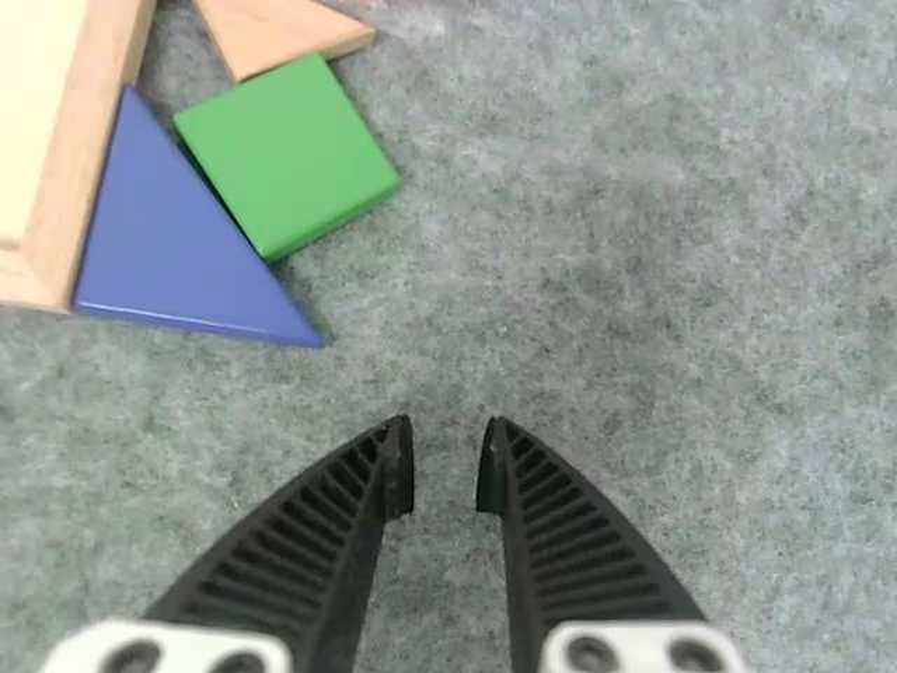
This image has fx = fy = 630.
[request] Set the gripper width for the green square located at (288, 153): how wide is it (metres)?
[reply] 0.035 metres
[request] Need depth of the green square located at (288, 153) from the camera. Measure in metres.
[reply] 0.137 metres
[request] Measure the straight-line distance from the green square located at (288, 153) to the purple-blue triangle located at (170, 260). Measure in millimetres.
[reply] 34 millimetres
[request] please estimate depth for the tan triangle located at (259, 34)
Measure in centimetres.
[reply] 14.1 centimetres
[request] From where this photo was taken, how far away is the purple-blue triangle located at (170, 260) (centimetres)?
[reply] 12.7 centimetres
